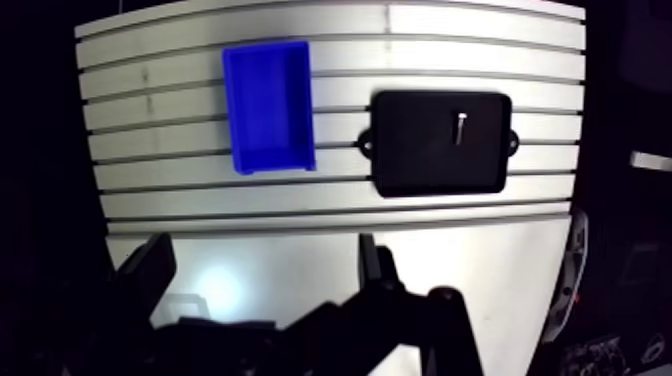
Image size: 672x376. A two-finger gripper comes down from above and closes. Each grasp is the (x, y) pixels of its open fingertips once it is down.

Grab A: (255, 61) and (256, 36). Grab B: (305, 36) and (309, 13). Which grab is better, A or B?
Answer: A

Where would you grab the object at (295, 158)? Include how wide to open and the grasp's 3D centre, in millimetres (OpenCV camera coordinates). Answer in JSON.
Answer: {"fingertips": [[219, 122], [257, 120]], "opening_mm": 50, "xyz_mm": [-119, -98, 471]}

